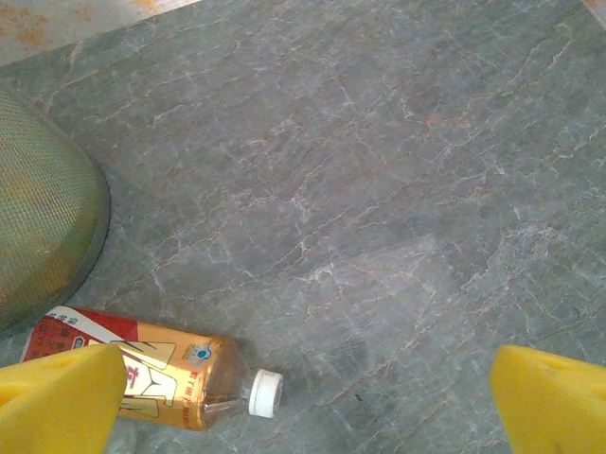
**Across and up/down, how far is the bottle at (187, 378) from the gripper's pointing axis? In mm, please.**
left by 79, down by 126

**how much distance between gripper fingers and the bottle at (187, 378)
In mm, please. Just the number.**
183

